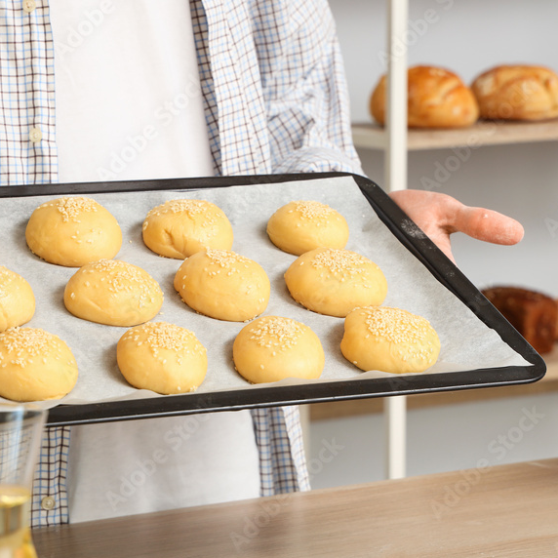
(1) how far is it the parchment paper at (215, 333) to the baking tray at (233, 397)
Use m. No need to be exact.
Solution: Around 0.15 m, point to point.
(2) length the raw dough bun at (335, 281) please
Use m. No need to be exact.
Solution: Roughly 0.07 m.
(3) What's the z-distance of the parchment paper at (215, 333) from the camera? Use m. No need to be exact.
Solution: Its depth is about 0.89 m.
